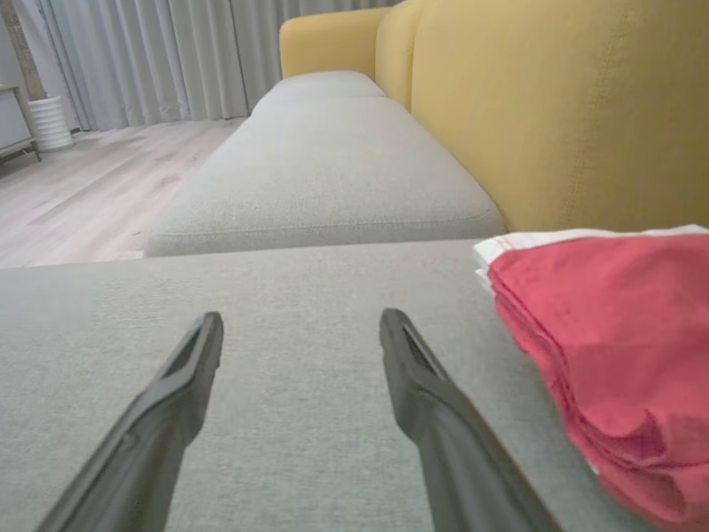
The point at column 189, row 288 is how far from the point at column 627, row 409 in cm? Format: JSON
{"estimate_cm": 31.1}
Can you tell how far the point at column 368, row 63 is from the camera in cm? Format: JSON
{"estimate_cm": 254.1}
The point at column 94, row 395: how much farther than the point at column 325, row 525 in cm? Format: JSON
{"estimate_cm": 5.3}
